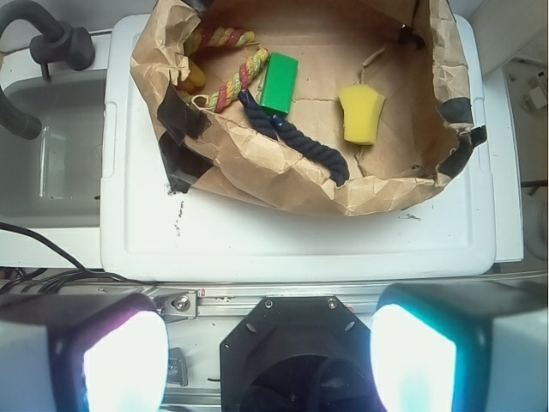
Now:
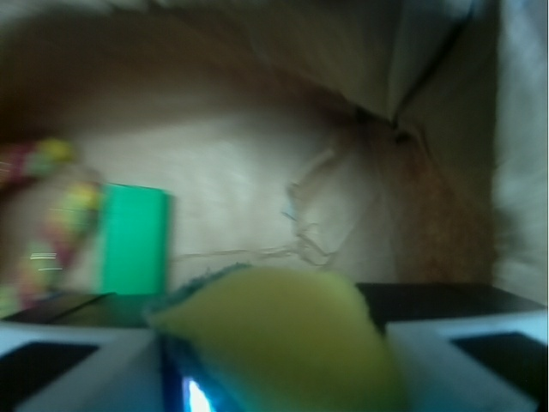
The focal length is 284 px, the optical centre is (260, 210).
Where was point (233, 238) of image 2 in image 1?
[327, 91]
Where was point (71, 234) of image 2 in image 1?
[252, 74]
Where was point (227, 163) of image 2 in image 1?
[329, 55]
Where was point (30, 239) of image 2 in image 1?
[227, 77]
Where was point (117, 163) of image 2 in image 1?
[275, 48]
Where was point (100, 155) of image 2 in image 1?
[268, 43]
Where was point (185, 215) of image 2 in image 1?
[304, 77]
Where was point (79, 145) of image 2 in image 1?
[258, 37]
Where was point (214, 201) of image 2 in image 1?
[319, 72]
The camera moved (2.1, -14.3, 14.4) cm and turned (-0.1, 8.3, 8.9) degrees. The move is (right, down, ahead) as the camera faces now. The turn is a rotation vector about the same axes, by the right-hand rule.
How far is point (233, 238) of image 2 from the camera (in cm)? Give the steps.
In image 1: (327, 91)
Lens distortion: small
Without the rotation = (327, 91) rotated by (0.1, -8.3, -8.9) degrees = (266, 87)
Disparity in y = 87 - 238 = -151 px
Pixels from centre = 87 - 210 = -123 px
Depth = (focal length · move down - pixels from centre · move ahead) / disparity = (284 · (-14.3) - (-123) · 14.4) / (-151) = (-4061.2 - (-1771.2)) / (-151) = -2290 / (-151) = 15.2 cm
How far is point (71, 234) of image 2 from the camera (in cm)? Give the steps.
In image 1: (252, 74)
Lens distortion: too large to triangulate
Depth by eye ≈ 13.2 cm
